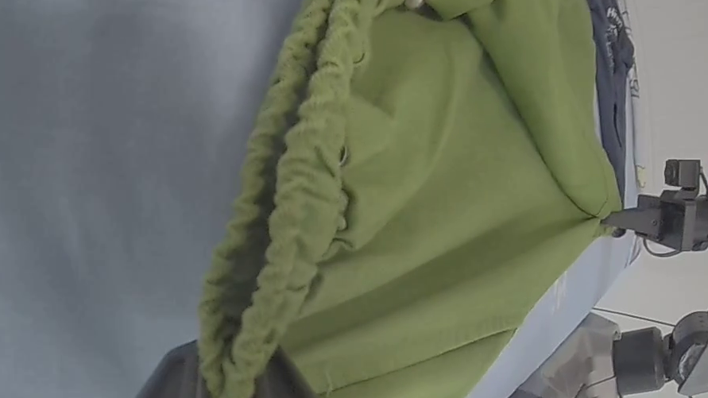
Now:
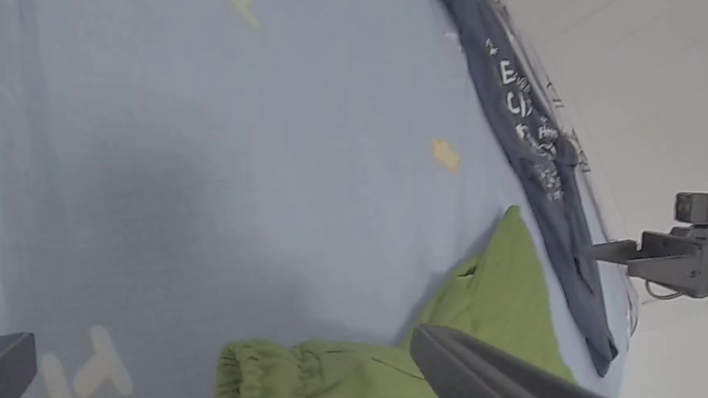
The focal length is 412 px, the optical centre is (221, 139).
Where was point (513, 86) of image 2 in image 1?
out of view
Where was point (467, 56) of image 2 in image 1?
out of view
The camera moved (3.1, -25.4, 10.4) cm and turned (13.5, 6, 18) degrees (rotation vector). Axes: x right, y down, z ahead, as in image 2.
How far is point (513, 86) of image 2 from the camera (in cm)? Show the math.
Same point in image 1: out of view, so can't triangulate
Depth by eye ≈ 53.3 cm
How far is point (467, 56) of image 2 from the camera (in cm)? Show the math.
Same point in image 1: out of view, so can't triangulate
Depth by eye ≈ 48.6 cm
